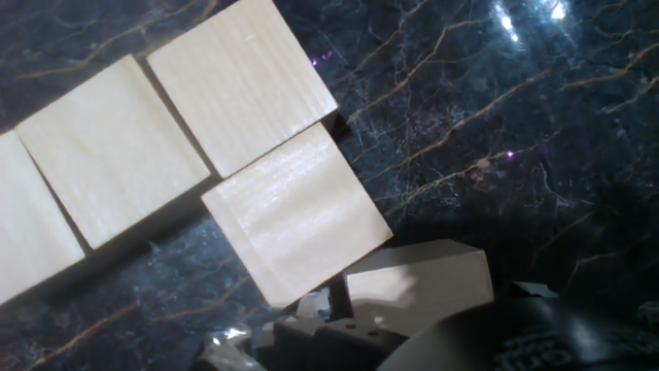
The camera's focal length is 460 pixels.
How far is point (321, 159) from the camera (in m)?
0.198
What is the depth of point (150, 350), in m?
0.248
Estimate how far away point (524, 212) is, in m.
0.258
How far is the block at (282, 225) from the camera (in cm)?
19.2
